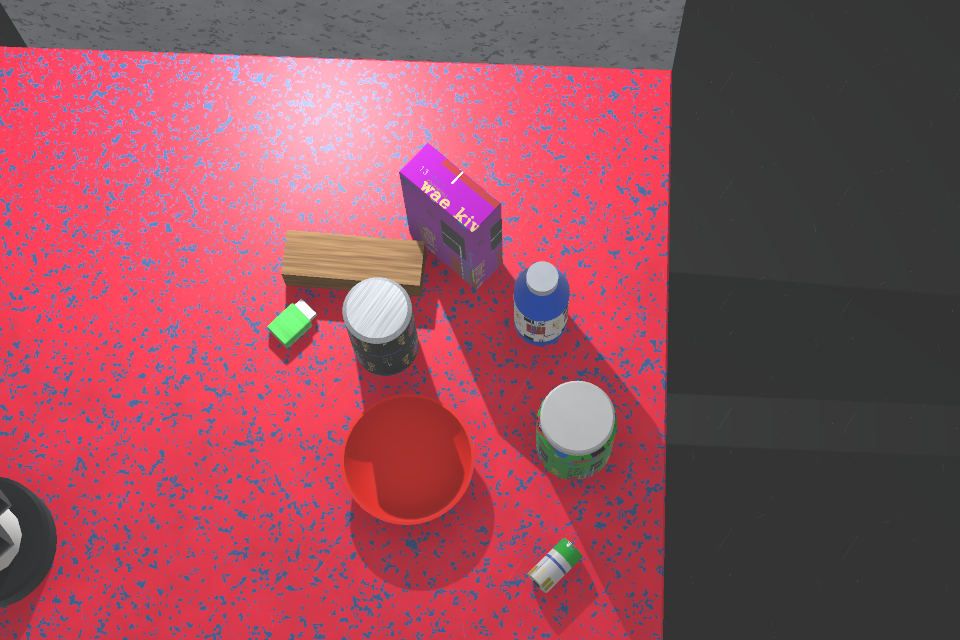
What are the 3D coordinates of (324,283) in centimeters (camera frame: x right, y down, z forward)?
(-15.8, -3.7, 169.2)

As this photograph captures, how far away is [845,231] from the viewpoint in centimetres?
264.3

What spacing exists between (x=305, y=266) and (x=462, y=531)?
309mm

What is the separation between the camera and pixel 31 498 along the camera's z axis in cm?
161.2

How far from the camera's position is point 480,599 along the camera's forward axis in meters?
1.608

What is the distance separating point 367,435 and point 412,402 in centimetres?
5.5

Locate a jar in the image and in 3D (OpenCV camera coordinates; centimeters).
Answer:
(575, 430), at (8.8, 10.2, 154.0)

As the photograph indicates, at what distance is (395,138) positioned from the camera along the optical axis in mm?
1756

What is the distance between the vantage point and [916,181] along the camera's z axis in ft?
8.747

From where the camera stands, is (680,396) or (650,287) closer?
(650,287)

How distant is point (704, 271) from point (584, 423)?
1.130 m

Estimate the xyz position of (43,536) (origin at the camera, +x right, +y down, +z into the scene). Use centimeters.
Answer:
(-42.0, 20.8, 160.1)

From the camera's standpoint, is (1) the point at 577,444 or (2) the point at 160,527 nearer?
(1) the point at 577,444

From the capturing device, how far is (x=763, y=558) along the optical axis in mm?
2489

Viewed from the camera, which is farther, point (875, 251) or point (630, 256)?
point (875, 251)

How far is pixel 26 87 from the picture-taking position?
70.21 inches

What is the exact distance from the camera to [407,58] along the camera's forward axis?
191.9 cm

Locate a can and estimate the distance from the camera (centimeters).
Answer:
[381,326], 156.6 centimeters

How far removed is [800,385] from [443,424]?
1066mm
